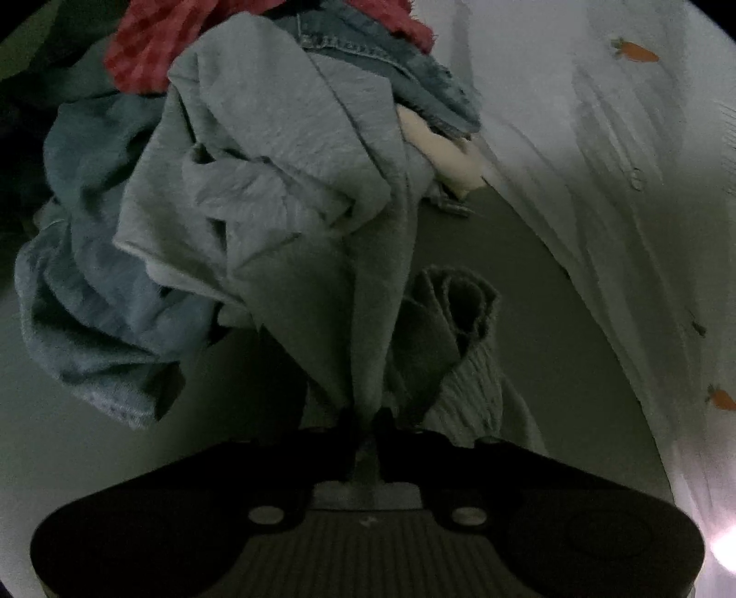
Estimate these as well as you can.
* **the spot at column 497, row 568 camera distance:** 4 cm.
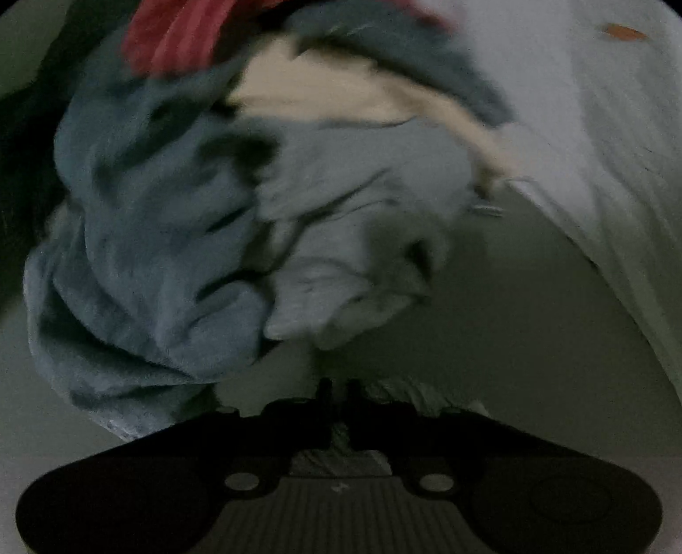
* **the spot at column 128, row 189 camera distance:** 14 cm.
